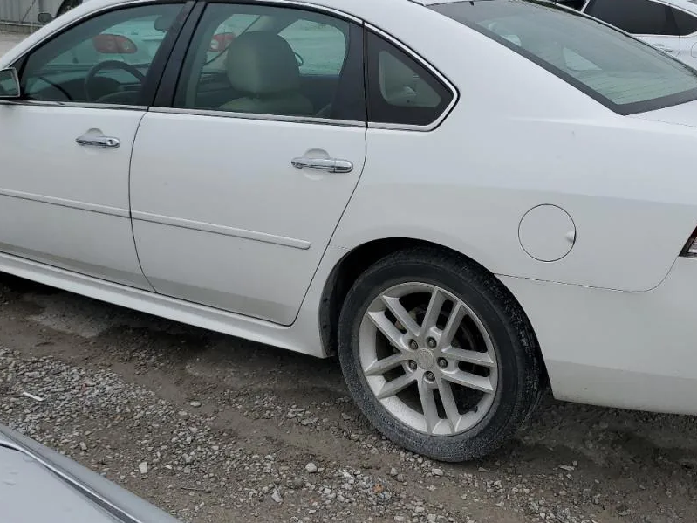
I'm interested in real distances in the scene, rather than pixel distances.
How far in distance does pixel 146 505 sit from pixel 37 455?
224 millimetres

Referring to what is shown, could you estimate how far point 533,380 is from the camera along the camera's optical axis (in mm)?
2760

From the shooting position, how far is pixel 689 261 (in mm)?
2389

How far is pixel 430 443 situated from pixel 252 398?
84 centimetres

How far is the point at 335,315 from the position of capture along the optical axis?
321 centimetres

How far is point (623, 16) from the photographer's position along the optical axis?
8.86 meters

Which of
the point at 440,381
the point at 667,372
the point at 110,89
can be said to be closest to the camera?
the point at 667,372

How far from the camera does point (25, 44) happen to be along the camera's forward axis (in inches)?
158

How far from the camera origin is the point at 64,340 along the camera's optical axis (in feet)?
13.4

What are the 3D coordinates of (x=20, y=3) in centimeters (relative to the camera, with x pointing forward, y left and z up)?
(2520, 936, 738)

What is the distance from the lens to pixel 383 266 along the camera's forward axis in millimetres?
2939

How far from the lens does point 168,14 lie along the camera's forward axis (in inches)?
140

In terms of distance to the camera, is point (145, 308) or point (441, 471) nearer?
point (441, 471)

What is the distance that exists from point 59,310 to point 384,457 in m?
2.10

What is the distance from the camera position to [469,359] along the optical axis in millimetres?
2846

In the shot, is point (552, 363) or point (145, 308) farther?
point (145, 308)

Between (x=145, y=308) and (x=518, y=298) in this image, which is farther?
(x=145, y=308)

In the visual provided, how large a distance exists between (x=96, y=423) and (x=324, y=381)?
91 cm

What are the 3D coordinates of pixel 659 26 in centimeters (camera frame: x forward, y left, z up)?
(862, -309, 233)

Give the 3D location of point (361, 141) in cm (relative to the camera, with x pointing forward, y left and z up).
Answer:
(293, -4, 40)

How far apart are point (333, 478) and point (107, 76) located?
6.32ft

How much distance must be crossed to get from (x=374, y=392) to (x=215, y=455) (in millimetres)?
599

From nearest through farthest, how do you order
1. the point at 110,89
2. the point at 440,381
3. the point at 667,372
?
the point at 667,372 → the point at 440,381 → the point at 110,89
